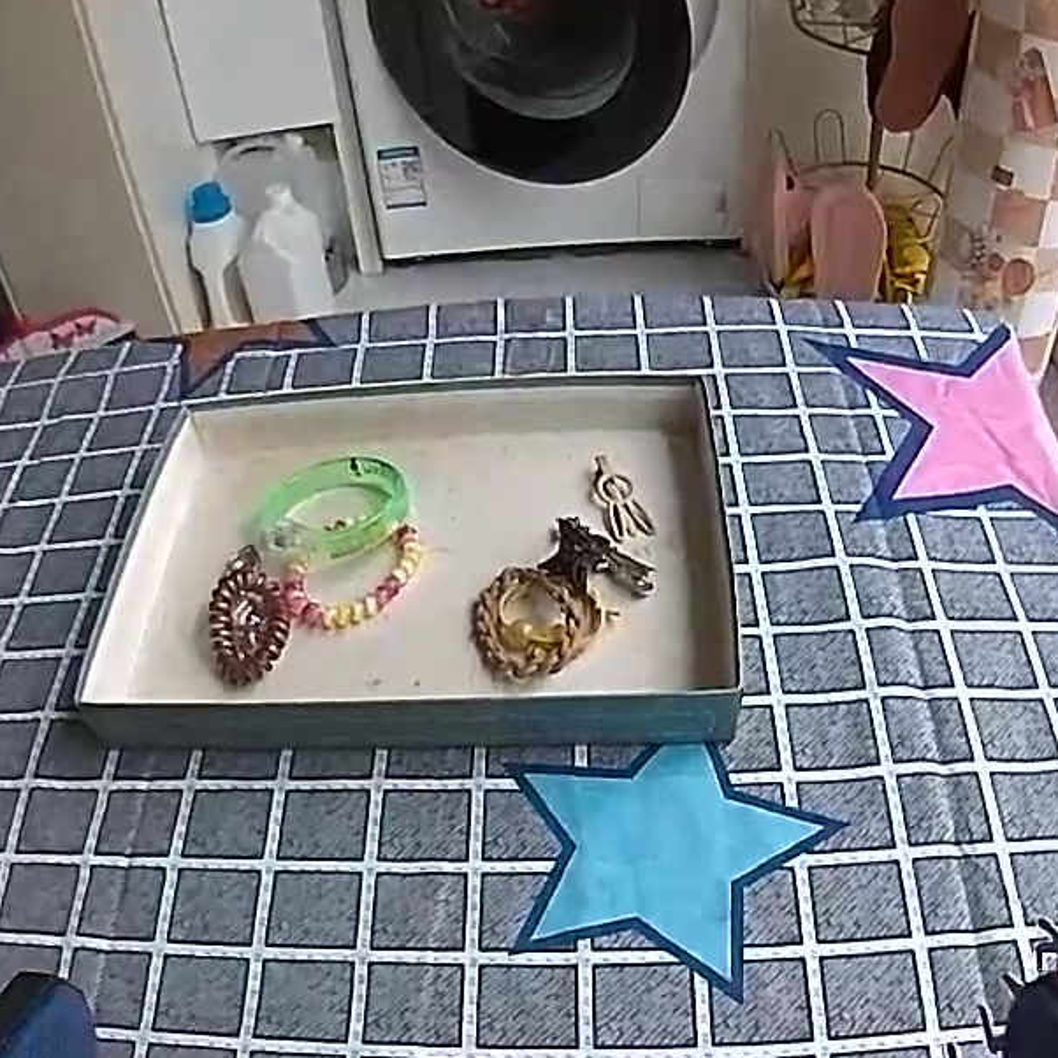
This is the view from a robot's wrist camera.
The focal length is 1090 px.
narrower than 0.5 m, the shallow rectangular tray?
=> Yes.
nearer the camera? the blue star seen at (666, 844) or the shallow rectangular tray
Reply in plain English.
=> The blue star is closest.
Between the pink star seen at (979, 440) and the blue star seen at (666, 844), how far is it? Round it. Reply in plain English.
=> They're about 0.31 m apart.
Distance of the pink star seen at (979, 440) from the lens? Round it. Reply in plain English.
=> Close to 0.56 m.
